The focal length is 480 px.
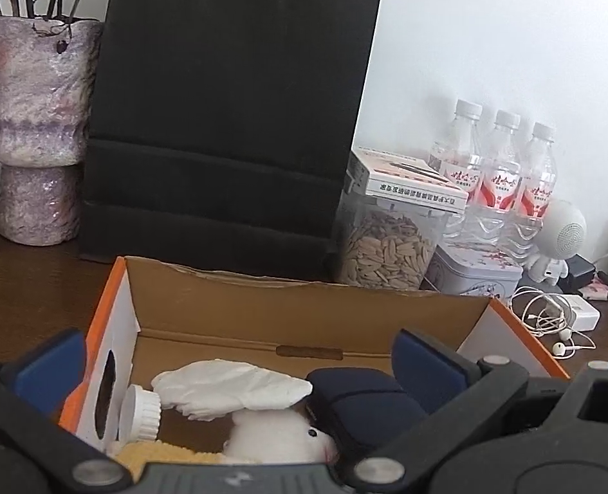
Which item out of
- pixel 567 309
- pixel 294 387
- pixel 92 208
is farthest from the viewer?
pixel 567 309

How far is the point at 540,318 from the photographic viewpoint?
55.6 cm

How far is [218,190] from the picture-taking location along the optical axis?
1.520 feet

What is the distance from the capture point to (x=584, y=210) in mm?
674

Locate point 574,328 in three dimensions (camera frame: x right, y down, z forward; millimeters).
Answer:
(350, 108, 542)

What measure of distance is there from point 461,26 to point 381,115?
0.520ft

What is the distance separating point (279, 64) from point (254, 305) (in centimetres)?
22.1

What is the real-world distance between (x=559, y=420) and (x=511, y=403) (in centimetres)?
1.3

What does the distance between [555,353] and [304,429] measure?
0.364 meters

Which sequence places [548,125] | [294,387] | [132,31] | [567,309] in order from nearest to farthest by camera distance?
1. [294,387]
2. [132,31]
3. [567,309]
4. [548,125]

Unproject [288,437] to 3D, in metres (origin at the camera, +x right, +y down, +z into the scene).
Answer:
(-0.006, 0.105, 0.251)

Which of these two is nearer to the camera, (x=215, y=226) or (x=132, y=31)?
(x=132, y=31)

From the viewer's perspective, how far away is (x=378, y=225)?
504mm

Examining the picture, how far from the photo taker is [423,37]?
0.535m

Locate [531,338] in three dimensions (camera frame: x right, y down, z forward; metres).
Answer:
(0.190, 0.077, 0.364)

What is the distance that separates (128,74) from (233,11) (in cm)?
11.6

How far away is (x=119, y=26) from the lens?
0.388 m

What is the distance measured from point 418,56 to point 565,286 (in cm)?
40.5

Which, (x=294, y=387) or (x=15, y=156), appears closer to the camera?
(x=294, y=387)

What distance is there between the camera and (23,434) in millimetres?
63

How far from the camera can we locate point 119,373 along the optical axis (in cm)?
29.6

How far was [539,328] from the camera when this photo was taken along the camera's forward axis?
53.2cm
